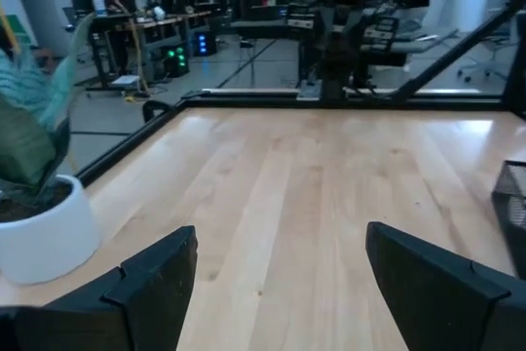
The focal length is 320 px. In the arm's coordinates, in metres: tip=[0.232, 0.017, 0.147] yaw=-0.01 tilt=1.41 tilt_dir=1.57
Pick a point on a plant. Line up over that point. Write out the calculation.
Plant: at (25, 185)
Where the gripper would land: below the picture
Offset right in the picture ≈ -0.222 m
Offset up in the picture ≈ 0.161 m
Picture right, in the arm's axes = (cos(yaw), sin(yaw)) = (cos(-0.01), sin(-0.01)) = (1.000, -0.010)
Picture up, in the arm's axes = (-sin(yaw), cos(yaw)) = (0.010, 1.000)
Move = offset right × picture right + offset up × picture up = -0.222 × (1.000, -0.010) + 0.161 × (0.010, 1.000) = (-0.220, 0.163) m
Goal = tip + move = (0.232, 0.017) + (-0.220, 0.163) = (0.012, 0.180) m
Distance to move = √((-0.220)² + 0.163²) = 0.274 m
Lined up before the move (within 0.02 m)? 0.274 ≥ 0.02, so no
